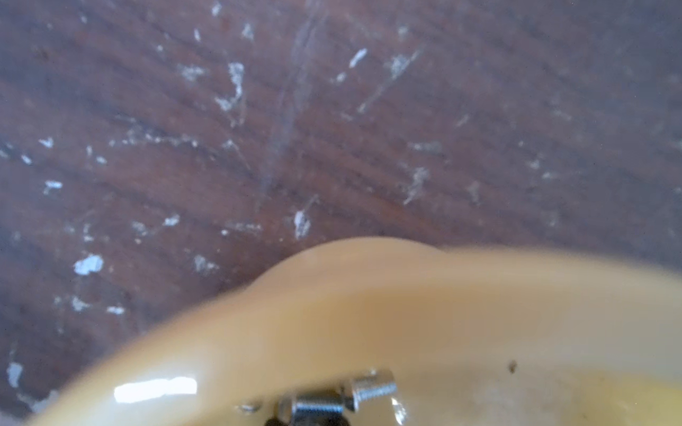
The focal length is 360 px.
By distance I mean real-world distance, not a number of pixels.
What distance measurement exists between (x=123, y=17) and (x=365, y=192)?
65mm

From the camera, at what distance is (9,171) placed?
0.079 meters

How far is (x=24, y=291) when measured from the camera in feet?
0.269

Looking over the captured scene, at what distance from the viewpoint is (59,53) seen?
0.252ft

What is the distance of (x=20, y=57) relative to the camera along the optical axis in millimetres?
76

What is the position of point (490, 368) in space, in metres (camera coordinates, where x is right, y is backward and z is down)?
(0.037, -0.091, 0.036)

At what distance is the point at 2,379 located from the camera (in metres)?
0.084

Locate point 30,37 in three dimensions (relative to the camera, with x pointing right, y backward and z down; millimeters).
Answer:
(-71, -76, -37)

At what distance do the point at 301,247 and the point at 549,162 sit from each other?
0.195ft

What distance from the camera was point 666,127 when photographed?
89mm

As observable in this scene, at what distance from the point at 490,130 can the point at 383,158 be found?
24mm

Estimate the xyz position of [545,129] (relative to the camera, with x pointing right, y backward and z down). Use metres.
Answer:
(0.045, -0.087, -0.017)

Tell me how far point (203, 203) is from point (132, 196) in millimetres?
18

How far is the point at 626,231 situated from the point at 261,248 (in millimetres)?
86

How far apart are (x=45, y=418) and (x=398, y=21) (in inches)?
5.18

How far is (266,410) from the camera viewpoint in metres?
0.089

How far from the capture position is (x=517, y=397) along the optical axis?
93 millimetres

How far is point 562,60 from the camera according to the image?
0.086 m
